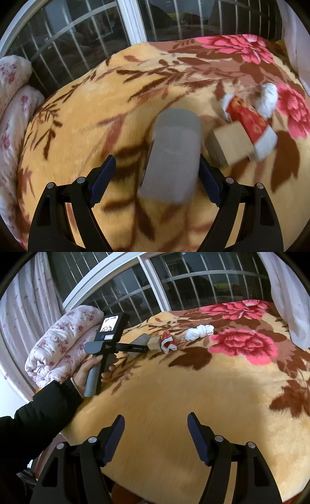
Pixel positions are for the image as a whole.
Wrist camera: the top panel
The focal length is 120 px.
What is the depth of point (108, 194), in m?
0.108
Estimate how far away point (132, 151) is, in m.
0.137
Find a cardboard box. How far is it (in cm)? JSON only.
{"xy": [230, 145], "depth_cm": 9.1}
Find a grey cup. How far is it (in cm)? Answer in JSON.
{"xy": [172, 155], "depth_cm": 8.3}
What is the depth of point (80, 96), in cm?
24.2
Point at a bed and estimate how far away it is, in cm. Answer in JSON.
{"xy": [87, 116], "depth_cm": 19.5}
